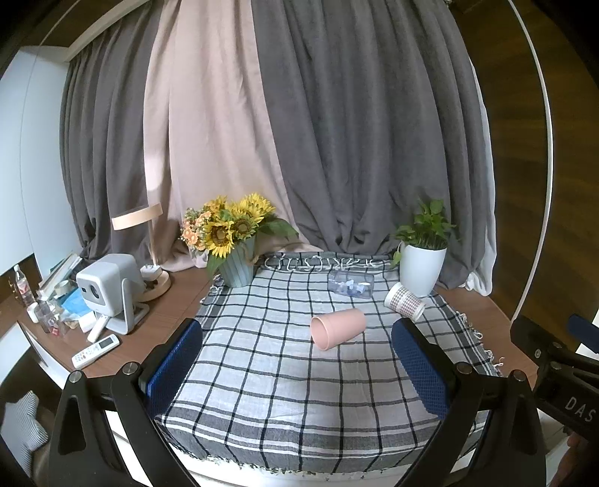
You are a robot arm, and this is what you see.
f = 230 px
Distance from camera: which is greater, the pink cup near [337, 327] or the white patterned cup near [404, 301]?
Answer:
the white patterned cup
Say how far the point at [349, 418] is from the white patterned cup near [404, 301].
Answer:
about 12.2 in
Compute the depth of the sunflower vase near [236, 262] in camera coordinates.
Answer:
about 25.2 in
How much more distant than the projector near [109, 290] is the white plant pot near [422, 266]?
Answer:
about 5.5 in
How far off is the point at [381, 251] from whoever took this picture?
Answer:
about 29.6 in
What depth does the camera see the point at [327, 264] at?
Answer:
about 30.2 in
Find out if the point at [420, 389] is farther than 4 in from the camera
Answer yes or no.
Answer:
no
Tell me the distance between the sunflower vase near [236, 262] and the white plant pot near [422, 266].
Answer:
about 20.2 in
